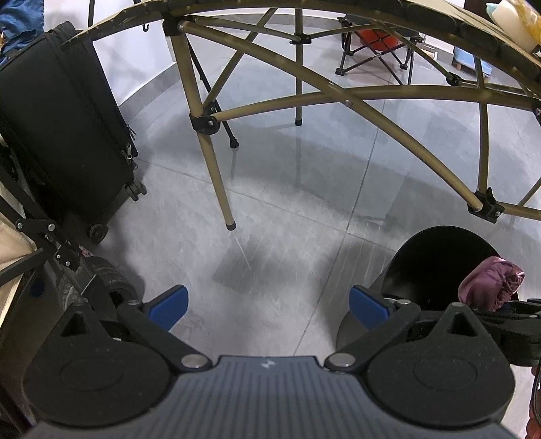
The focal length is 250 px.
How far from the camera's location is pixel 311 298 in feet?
1.642

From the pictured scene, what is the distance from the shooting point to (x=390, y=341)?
0.223 feet

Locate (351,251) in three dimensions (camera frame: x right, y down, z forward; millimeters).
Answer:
(185, 56, 546)

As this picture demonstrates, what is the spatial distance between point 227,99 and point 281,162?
428 millimetres

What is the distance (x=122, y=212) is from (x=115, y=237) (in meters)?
0.081

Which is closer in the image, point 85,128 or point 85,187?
point 85,128

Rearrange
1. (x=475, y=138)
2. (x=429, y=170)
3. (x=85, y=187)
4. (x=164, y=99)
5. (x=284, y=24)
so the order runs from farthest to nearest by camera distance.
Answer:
(x=284, y=24)
(x=164, y=99)
(x=475, y=138)
(x=429, y=170)
(x=85, y=187)

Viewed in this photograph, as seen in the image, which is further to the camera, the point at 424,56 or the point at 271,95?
the point at 271,95

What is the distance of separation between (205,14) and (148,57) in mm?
1351

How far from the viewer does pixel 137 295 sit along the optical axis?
0.478 meters

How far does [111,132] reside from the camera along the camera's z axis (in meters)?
0.488

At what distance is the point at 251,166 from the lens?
69.6 centimetres

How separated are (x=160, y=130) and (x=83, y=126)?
0.452m

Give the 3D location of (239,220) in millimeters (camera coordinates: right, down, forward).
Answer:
(-73, -13, 607)

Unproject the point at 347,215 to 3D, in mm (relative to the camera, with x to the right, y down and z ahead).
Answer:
(188, -26, 594)

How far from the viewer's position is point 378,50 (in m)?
1.062

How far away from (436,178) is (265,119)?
587 mm

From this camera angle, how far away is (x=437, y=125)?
2.521 ft

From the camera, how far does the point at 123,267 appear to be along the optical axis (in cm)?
56.1

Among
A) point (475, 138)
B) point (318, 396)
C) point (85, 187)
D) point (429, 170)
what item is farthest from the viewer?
point (475, 138)

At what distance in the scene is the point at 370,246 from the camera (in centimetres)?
54.8

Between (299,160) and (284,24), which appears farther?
(284,24)

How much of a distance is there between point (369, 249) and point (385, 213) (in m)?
0.114
